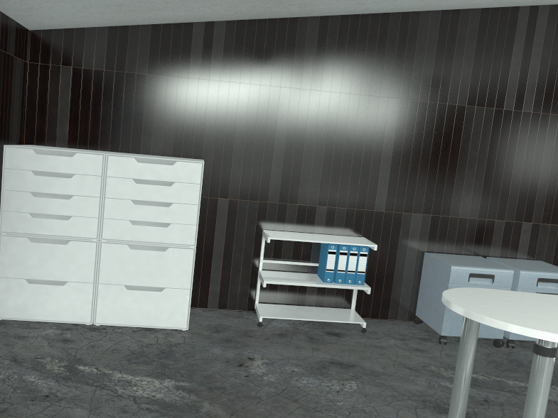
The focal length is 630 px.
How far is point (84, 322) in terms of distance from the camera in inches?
167

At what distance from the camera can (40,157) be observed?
405cm

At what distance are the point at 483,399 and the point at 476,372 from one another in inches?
17.8

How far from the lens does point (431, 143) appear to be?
4.96 metres

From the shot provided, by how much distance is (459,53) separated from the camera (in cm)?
493

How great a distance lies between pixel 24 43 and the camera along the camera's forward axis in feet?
14.5

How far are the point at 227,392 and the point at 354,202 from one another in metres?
2.10

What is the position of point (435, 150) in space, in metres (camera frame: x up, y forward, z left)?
(0.46, 4.98, -1.22)

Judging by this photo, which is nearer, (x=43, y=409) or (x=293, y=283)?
(x=43, y=409)

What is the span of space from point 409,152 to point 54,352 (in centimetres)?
296

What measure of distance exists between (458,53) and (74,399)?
3.71 meters

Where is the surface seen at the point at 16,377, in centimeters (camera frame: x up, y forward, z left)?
(-88, 324, 137)

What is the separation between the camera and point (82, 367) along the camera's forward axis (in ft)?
11.4

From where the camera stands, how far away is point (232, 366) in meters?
3.72

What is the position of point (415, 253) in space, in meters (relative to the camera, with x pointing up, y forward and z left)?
(-0.35, 5.06, -1.09)

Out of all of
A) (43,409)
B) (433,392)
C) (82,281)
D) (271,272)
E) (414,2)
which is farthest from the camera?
(271,272)

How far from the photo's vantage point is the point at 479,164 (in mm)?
5030

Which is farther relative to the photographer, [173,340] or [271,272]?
[271,272]

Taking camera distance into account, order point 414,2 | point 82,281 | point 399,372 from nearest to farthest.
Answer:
point 399,372 < point 82,281 < point 414,2

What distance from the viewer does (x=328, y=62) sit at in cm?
481

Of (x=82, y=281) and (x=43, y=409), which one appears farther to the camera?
(x=82, y=281)

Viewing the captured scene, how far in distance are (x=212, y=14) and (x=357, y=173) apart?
1.61m

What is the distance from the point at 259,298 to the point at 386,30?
2292mm
